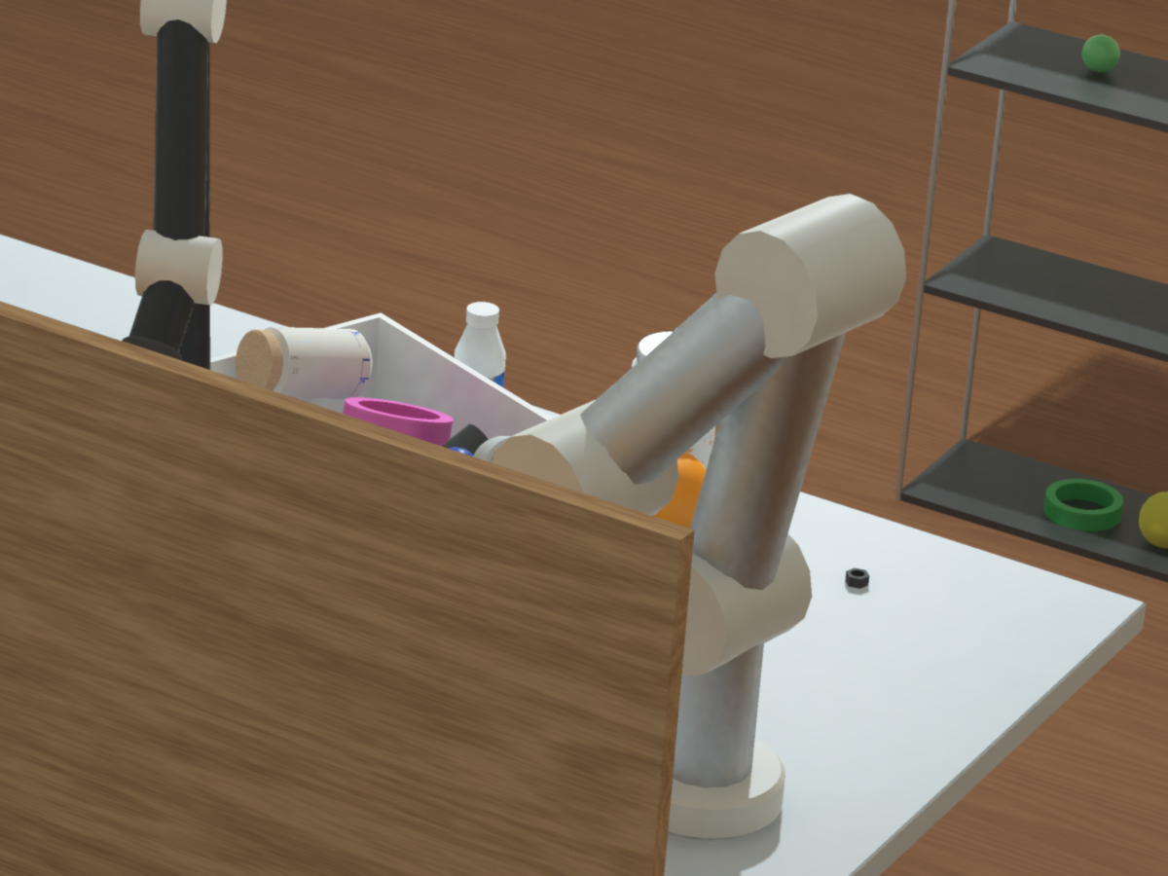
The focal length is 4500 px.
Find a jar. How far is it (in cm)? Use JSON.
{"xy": [306, 361], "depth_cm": 411.1}
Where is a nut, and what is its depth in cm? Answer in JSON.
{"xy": [857, 578], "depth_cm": 406.4}
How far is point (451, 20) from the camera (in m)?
7.208
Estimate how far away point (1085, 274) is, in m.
5.714
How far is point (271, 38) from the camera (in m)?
7.087
